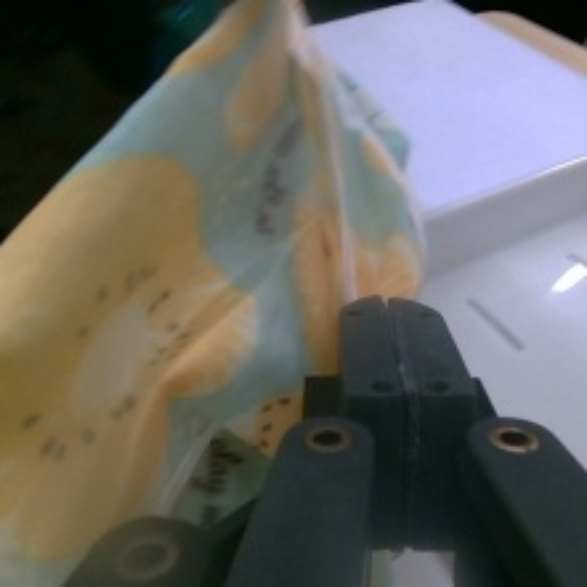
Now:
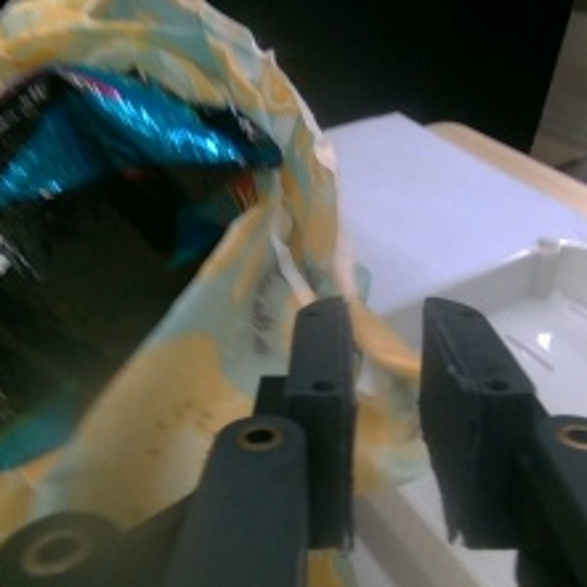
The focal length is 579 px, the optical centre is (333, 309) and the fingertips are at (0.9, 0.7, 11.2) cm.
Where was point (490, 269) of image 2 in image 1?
[552, 173]
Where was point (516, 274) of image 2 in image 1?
[583, 181]
